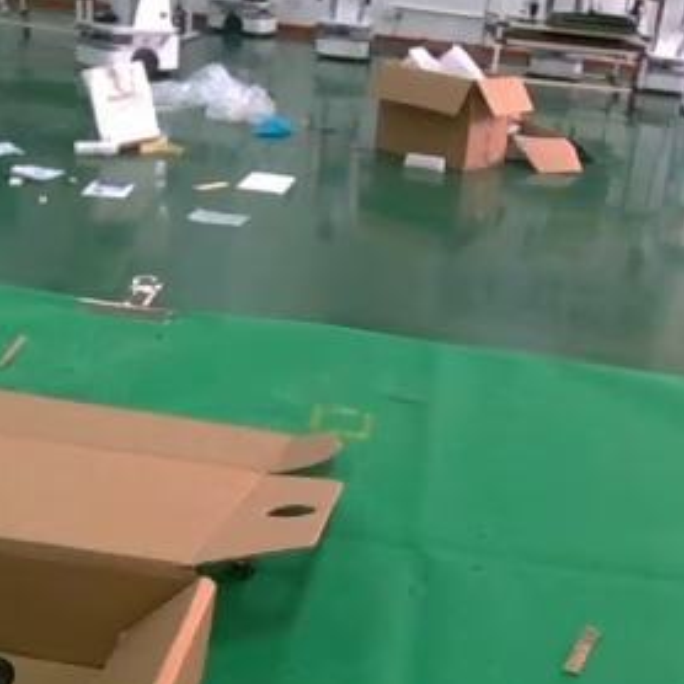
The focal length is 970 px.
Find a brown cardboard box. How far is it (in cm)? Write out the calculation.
Position in the image: (446, 116)
Edge pixels: (381, 110), (507, 127)
Size in pixels = √((507 − 381)² + (127 − 110)²) = 127 px
Real size ≈ 55.8 cm
Depth = focal length × real size ÷ size in pixels = 970 × 55.8 ÷ 127 = 426.2 cm
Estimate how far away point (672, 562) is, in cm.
51.8
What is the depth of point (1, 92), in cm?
452.0
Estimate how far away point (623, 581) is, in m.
0.501
